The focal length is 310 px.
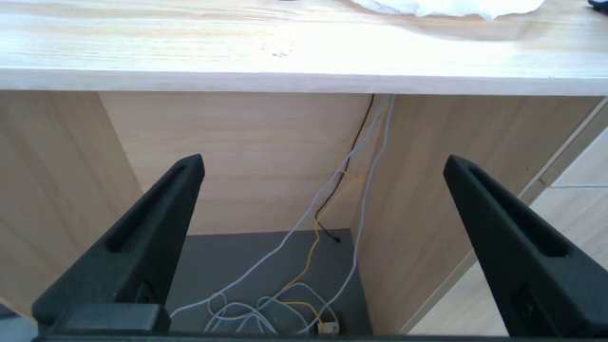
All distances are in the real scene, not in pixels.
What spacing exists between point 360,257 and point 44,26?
1075mm

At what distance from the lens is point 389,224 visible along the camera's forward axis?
2.890 feet

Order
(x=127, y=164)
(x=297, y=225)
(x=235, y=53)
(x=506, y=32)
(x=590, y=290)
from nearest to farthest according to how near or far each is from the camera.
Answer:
1. (x=590, y=290)
2. (x=235, y=53)
3. (x=506, y=32)
4. (x=127, y=164)
5. (x=297, y=225)

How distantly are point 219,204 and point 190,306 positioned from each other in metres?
0.351

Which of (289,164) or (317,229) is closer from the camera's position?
(289,164)

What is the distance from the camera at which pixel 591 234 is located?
19.71 inches

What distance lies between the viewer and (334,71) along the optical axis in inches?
8.83

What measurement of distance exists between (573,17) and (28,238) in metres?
0.837

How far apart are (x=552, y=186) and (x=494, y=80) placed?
0.240 meters

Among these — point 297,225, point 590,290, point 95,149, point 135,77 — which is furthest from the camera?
point 297,225

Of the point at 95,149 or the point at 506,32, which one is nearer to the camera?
the point at 506,32

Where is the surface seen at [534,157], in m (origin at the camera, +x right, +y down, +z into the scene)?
(0.304, -0.028, 0.405)

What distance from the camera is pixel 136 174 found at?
37.61 inches

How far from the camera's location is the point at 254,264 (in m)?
1.147

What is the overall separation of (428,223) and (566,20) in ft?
1.439

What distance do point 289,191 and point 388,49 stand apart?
84.7cm

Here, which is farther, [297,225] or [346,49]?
[297,225]

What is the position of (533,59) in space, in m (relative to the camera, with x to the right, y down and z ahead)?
(0.192, -0.099, 0.256)

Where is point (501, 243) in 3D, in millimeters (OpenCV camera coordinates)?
(62, 20, 97)

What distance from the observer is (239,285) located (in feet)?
3.606

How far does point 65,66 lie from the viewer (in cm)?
21.1

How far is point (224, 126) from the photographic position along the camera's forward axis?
33.92 inches

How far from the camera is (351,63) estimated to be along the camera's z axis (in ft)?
0.768
